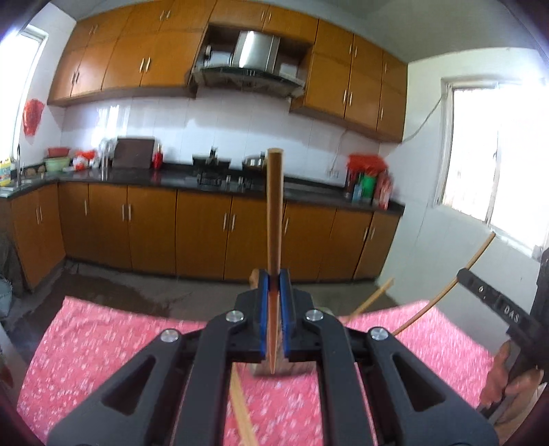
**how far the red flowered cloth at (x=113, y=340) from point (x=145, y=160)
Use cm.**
172.2 centimeters

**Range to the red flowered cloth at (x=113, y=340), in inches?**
11.8 inches

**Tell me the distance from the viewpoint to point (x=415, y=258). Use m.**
1.562 meters

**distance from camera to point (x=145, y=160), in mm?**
1582 millimeters

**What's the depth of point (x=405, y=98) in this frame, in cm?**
159.9 centimeters

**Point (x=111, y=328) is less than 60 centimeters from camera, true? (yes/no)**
yes

